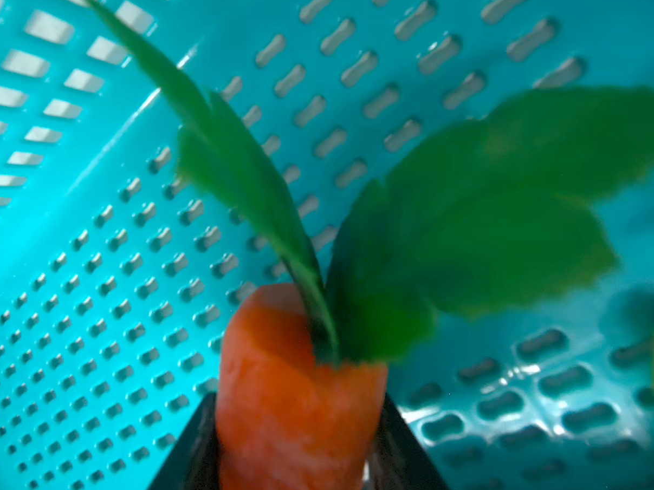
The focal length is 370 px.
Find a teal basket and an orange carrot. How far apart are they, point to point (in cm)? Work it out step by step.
Teal basket: pixel (5, 286), depth ~ 15.2 cm
Orange carrot: pixel (297, 410), depth ~ 6.5 cm
Offset in the image plane ~ 12.0 cm
Depth offset = 15.2 - 6.5 = 8.7 cm
Distance = sqrt(offset in the image plane**2 + depth offset**2) = sqrt(12.0**2 + 8.7**2) = 14.8 cm
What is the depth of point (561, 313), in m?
0.09
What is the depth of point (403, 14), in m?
0.08
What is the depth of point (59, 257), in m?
0.14
